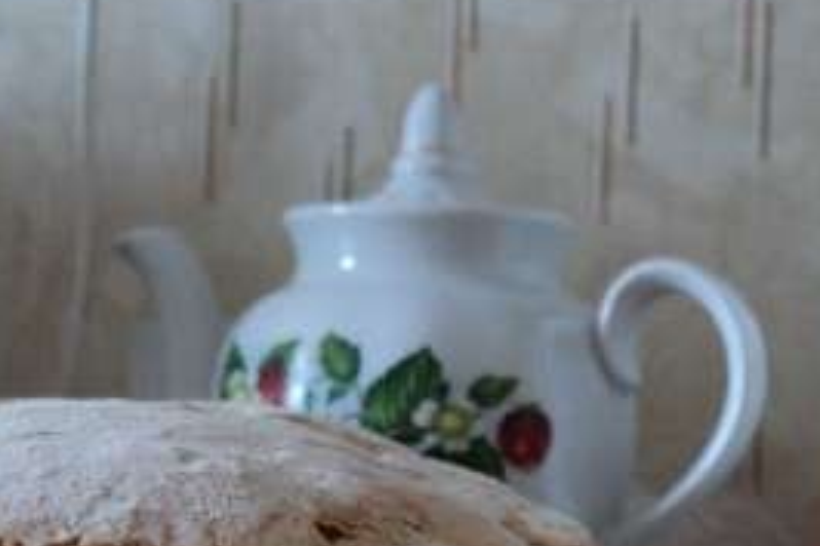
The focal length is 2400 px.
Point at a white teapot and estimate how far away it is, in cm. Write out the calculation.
Location: (451, 334)
Edges: (118, 248), (759, 414)
Size in the image = √((759 − 118)² + (414 − 248)²) = 662 px
Physical size ≈ 22.1 cm
Depth = focal length × physical size / size in the image = 2400 × 22.1 / 662 = 80.1 cm
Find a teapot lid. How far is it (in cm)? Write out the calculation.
Location: (430, 171)
Edges: (291, 211), (559, 217)
Size in the image = √((559 − 291)² + (217 − 211)²) = 268 px
Physical size ≈ 9.2 cm
Depth = focal length × physical size / size in the image = 2400 × 9.2 / 268 = 82.4 cm
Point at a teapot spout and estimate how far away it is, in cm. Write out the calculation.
Location: (174, 319)
Edges: (158, 226), (183, 396)
Size in the image = √((183 − 158)² + (396 − 226)²) = 172 px
Physical size ≈ 6.1 cm
Depth = focal length × physical size / size in the image = 2400 × 6.1 / 172 = 85.1 cm
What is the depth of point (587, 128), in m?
0.97
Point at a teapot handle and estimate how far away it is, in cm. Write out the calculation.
Location: (738, 380)
Edges: (676, 260), (688, 504)
Size in the image = √((688 − 676)² + (504 − 260)²) = 244 px
Physical size ≈ 8.2 cm
Depth = focal length × physical size / size in the image = 2400 × 8.2 / 244 = 80.7 cm
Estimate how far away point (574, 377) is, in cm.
80.2
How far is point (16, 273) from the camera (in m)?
0.97
